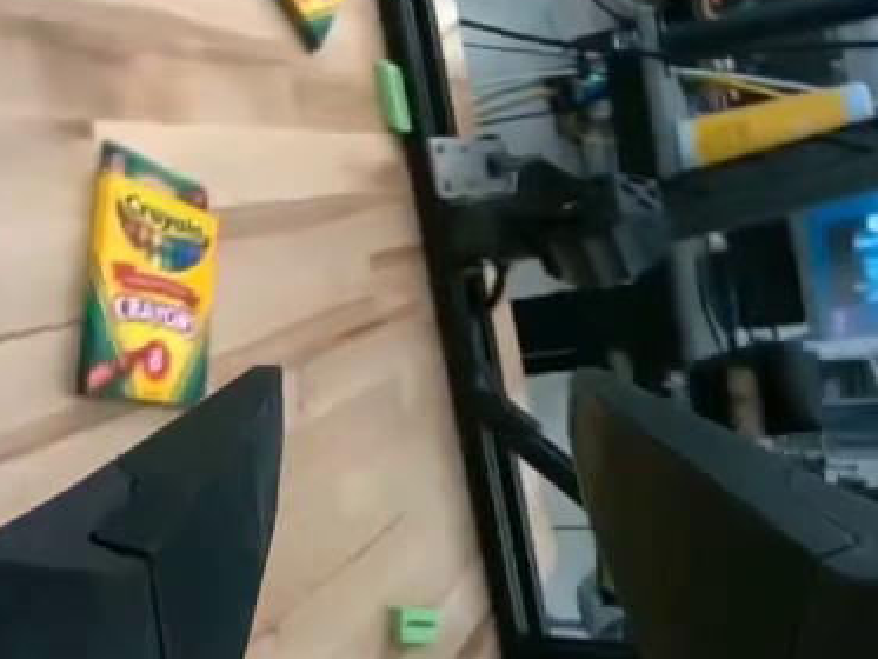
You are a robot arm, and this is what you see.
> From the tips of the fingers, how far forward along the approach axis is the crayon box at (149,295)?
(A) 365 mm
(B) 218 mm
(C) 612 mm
B
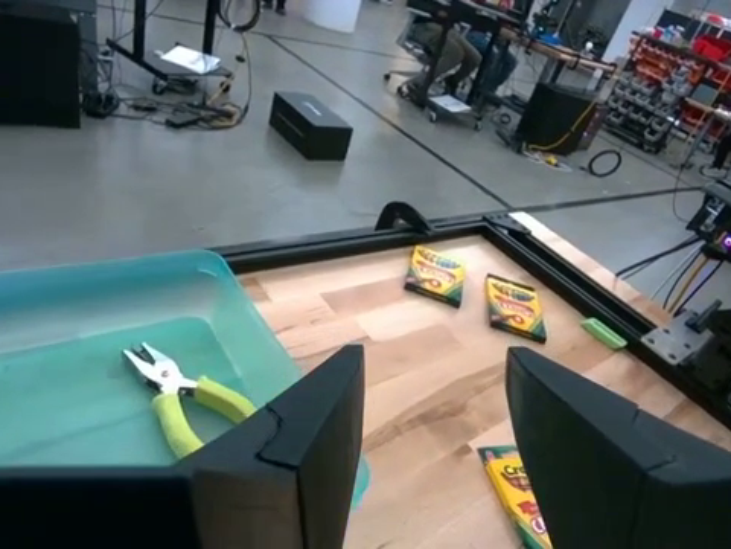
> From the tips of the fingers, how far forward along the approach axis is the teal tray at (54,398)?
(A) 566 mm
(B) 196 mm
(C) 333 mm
B
